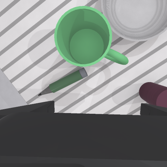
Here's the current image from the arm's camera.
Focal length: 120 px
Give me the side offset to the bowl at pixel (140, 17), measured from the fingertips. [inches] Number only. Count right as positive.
3.1
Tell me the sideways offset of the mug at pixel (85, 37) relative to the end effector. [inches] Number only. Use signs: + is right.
-0.7
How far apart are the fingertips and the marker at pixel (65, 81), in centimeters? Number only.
9.7
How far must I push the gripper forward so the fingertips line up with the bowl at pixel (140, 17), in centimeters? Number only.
9.2
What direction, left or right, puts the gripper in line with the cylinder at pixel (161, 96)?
right
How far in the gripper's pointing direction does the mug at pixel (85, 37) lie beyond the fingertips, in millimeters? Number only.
94
